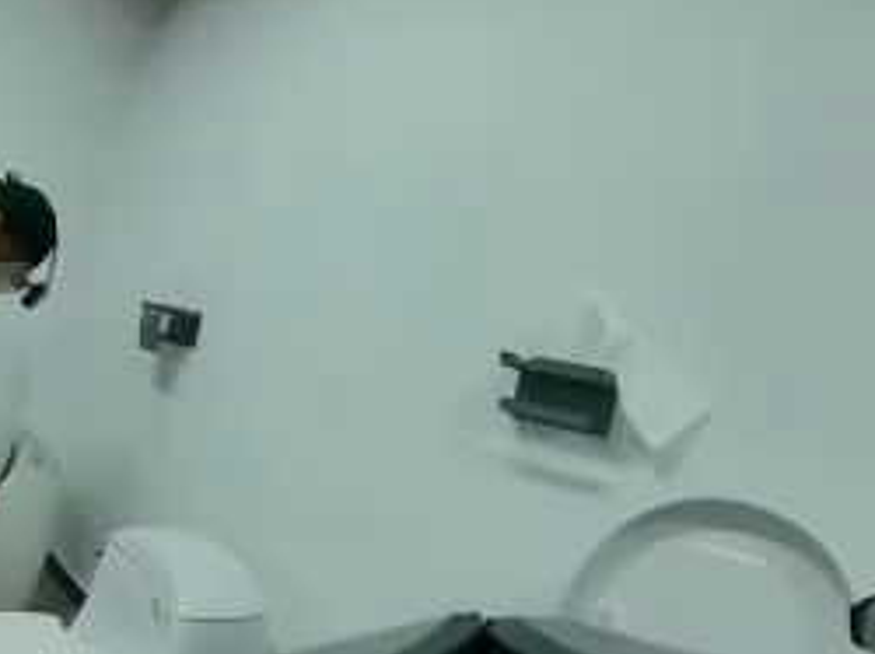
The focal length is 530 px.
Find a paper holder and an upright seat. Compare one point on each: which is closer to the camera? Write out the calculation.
Paper holder: at (558, 400), depth: about 84.5 cm
Upright seat: at (715, 557), depth: about 56.2 cm
Comparison: 56.2 < 84.5
Answer: upright seat
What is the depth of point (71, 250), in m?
2.061
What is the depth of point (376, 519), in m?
0.998
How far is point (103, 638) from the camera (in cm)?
86.7
